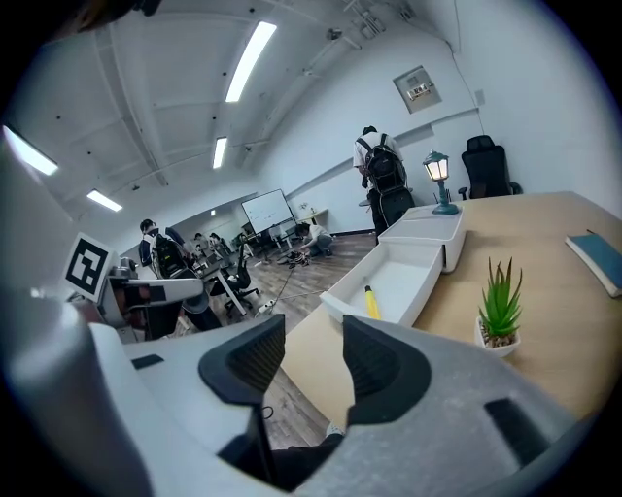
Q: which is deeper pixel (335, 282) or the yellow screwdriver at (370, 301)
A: Pixel (335, 282)
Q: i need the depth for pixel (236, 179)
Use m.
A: 4.343 metres
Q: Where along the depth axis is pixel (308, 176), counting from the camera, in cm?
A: 318.1 centimetres
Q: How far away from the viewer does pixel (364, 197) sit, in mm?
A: 2562 millimetres
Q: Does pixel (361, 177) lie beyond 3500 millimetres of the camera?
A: Nope
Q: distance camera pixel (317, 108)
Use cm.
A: 213.7 centimetres
